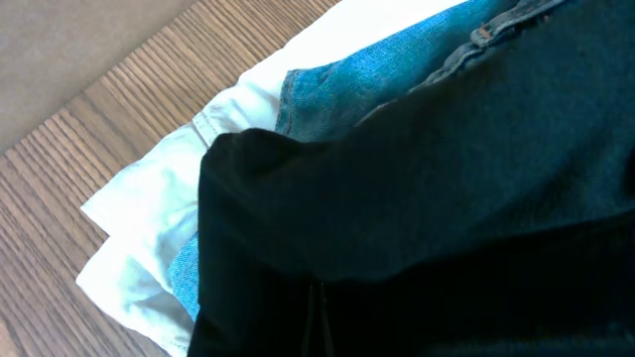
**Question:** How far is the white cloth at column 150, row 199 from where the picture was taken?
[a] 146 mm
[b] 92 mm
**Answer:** a

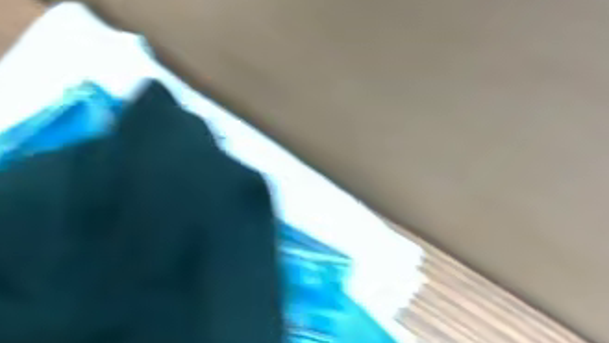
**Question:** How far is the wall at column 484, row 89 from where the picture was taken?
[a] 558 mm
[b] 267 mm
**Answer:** b

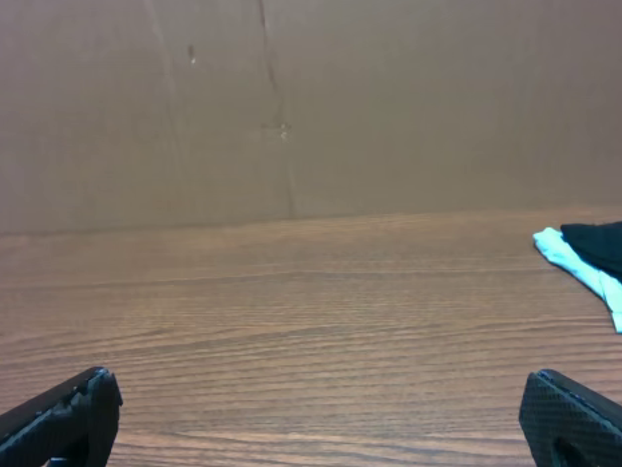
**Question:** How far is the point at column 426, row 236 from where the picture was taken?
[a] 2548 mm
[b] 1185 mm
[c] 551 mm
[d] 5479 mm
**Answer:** c

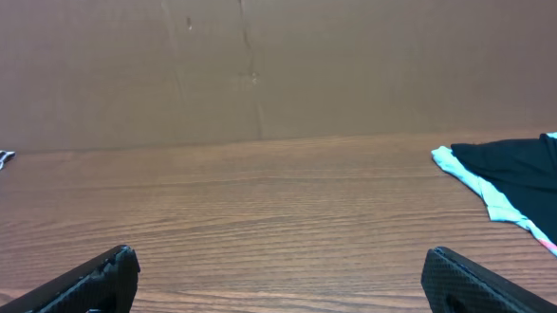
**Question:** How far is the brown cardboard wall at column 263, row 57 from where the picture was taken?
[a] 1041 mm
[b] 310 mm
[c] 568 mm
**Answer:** c

